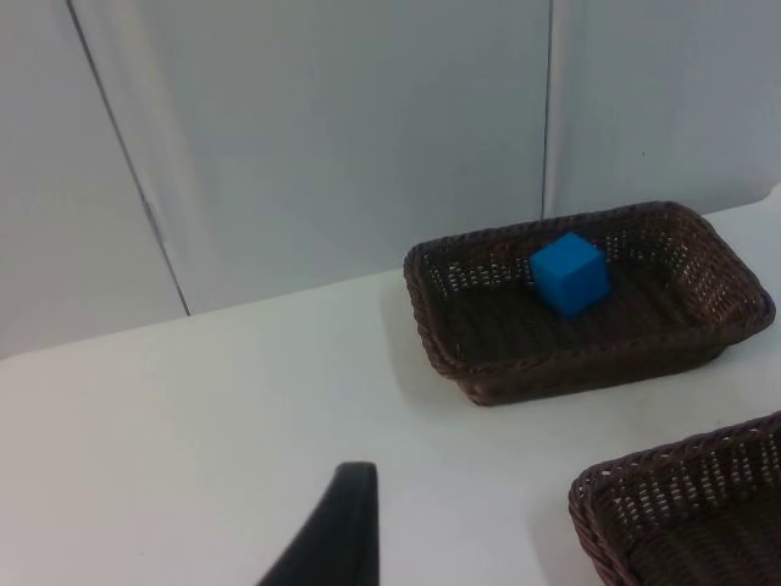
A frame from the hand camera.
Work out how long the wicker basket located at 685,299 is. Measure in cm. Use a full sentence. The true length of the wicker basket located at 685,299, not its pixel size, is 29.7 centimetres.
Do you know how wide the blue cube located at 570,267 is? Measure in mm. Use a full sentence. In reality, the blue cube located at 570,267 is 68 millimetres wide.
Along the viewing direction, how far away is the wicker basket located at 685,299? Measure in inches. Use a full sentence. The wicker basket located at 685,299 appears at a camera distance of 28.0 inches.
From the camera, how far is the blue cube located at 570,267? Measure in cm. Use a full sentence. The camera is separated from the blue cube located at 570,267 by 68.3 centimetres.
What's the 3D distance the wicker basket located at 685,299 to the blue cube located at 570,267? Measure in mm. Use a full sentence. The actual distance between the wicker basket located at 685,299 and the blue cube located at 570,267 is close to 122 millimetres.
